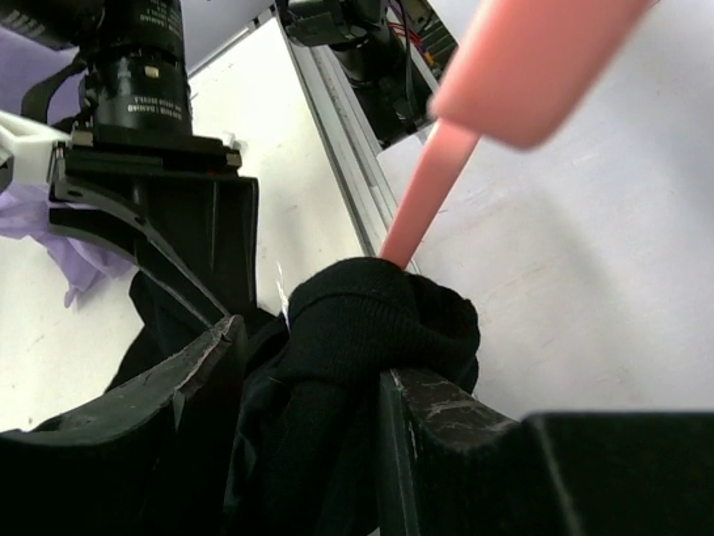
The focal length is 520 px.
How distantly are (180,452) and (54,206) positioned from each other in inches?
9.97

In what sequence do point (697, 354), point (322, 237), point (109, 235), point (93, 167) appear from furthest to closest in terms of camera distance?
point (322, 237) → point (697, 354) → point (109, 235) → point (93, 167)

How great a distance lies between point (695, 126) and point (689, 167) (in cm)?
3.6

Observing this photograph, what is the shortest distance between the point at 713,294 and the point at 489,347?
15.1cm

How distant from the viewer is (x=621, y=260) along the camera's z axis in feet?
1.283

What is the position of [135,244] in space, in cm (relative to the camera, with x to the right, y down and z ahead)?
(-13.0, -1.4, 29.3)

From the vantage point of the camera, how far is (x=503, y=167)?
18.19 inches

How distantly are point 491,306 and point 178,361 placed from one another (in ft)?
1.123

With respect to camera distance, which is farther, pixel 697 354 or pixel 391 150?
pixel 391 150

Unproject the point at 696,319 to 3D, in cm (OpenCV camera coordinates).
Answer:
(22.7, 3.4, 35.6)

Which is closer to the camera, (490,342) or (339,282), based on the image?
(339,282)

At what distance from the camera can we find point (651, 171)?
1.338ft

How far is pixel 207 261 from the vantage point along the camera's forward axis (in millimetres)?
270

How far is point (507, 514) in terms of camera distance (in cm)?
3.8

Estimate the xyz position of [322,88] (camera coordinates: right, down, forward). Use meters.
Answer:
(-0.041, -0.211, 0.606)

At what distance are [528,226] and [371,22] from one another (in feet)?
0.755

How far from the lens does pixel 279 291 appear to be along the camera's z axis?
1.697ft

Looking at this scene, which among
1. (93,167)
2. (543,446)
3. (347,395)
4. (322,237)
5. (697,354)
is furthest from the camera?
(322,237)

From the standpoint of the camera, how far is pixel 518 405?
15.04 inches

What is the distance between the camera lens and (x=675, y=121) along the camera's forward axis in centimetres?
41.6

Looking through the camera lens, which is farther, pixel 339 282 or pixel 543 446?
pixel 339 282

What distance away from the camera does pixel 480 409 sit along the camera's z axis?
3.38 inches

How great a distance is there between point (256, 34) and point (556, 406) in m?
0.607
